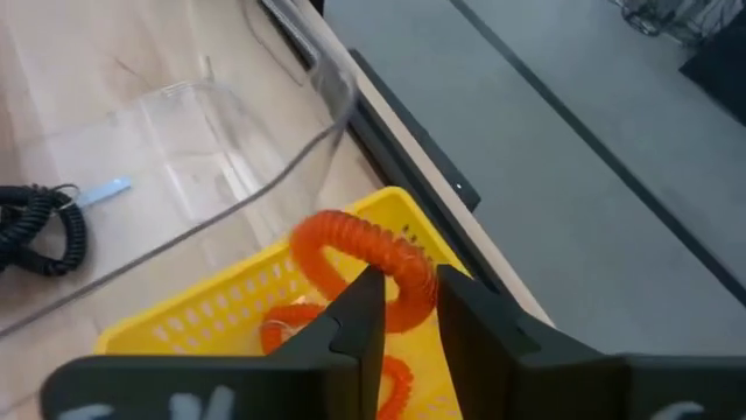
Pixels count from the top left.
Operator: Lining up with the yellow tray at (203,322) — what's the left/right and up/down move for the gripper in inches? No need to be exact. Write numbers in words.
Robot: left: four inches / down: two inches
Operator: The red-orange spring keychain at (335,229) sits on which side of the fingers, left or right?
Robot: left
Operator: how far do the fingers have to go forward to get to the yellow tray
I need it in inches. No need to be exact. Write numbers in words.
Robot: two inches
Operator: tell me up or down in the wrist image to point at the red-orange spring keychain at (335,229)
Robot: up
